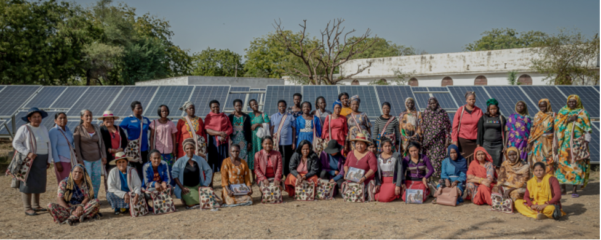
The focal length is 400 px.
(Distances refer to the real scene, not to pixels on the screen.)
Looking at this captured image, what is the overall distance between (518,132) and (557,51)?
67.5 feet

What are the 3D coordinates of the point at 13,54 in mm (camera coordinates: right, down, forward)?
(-13931, -3199, 19359)

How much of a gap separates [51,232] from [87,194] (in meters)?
0.71

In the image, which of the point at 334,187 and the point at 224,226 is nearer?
the point at 224,226

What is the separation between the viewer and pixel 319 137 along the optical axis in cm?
695

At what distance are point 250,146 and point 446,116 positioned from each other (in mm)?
3436

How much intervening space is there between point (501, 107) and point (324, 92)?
4.08 meters

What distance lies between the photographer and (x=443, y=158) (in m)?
6.66

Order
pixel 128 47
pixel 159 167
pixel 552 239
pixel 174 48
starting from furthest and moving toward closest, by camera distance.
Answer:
pixel 174 48 → pixel 128 47 → pixel 159 167 → pixel 552 239

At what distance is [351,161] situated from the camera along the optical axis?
6.34m

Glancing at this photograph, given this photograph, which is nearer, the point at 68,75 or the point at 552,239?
the point at 552,239

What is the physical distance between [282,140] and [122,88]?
5.67m

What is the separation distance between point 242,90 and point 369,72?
21535 mm

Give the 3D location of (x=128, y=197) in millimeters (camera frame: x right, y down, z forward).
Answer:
(-2314, 1053, 5371)

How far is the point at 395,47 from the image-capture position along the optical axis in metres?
58.1

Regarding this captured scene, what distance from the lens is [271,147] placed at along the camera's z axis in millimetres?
6367

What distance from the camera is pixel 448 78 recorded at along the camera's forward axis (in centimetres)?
2869

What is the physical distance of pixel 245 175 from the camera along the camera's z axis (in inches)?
242

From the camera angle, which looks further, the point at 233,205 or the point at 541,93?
the point at 541,93

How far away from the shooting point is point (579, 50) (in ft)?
73.3

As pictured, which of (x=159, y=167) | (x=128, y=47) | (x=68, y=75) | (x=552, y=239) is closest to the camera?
(x=552, y=239)

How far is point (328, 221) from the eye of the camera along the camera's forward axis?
4961 millimetres

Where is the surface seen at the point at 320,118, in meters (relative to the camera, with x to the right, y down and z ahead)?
(0.35, -0.02, 7.02)
